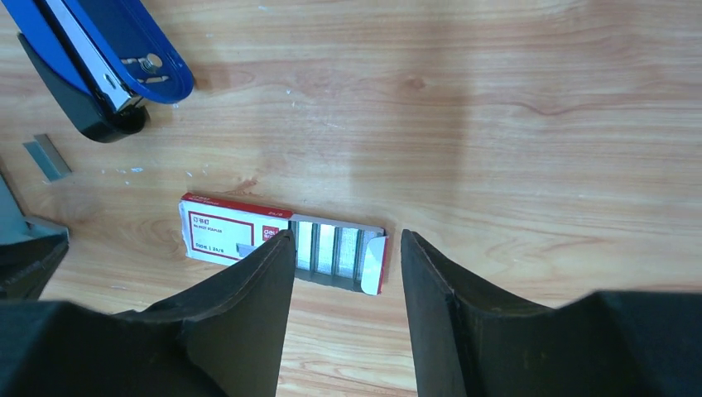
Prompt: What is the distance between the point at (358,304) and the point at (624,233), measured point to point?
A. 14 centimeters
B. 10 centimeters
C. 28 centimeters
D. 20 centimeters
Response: A. 14 centimeters

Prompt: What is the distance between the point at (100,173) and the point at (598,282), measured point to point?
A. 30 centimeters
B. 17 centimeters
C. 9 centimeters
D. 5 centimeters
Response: A. 30 centimeters

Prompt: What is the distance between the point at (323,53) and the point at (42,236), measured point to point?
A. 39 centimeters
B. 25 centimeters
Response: B. 25 centimeters

